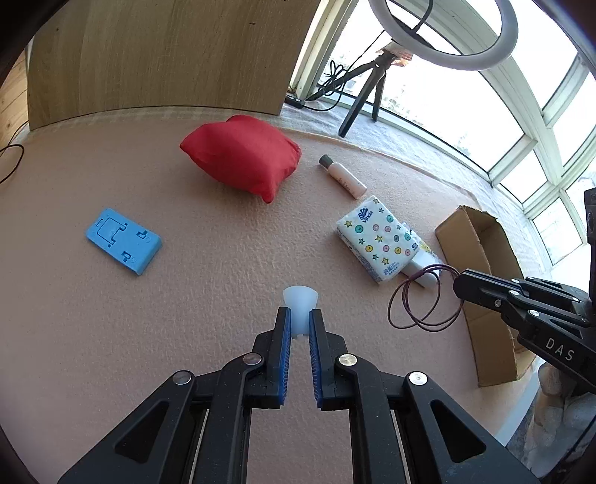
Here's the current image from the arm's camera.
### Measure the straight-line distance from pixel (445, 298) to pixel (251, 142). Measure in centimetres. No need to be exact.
In the real scene, pixel (445, 298) and pixel (251, 142) are separated by 29 centimetres, point to point.

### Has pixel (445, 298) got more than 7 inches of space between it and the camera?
Yes.

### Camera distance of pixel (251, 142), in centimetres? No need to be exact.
Relative to the camera, pixel (251, 142) sits at a depth of 19 centimetres.

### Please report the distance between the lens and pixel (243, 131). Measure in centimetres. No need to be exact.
The estimated depth of pixel (243, 131) from the camera is 20 centimetres.

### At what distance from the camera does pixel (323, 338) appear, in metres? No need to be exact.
From the viewpoint of this photo, pixel (323, 338) is 0.09 metres away.

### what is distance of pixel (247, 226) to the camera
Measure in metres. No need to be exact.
The range from the camera to pixel (247, 226) is 0.20 metres.

